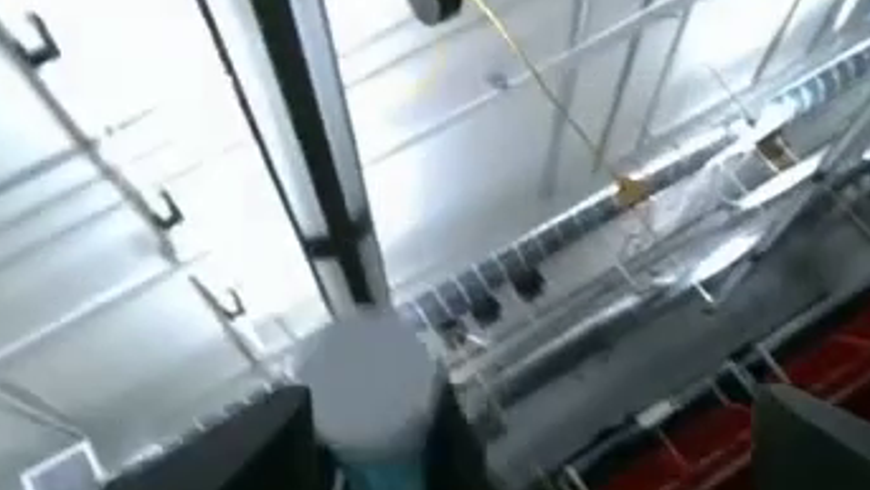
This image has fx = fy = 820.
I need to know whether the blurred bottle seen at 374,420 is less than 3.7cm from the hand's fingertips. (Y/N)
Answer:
N
